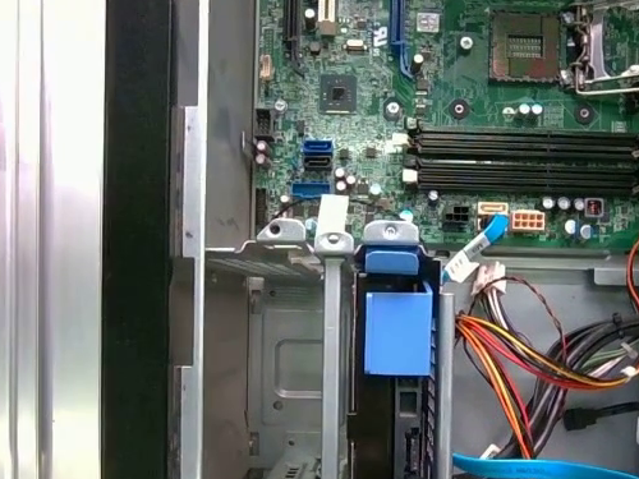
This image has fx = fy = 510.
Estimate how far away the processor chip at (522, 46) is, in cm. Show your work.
True span ≈ 4.0 cm
Edge pixels: (491, 46), (559, 48)
Span in the image = sqrt((559 - 491)^2 + (48 - 46)^2) = 68 px
Distance = focal length * true span / span in the image = 510 * 4.0 / 68 = 30.0 cm
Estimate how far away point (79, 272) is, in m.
0.31
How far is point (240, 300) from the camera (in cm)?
29.2
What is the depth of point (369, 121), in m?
0.29
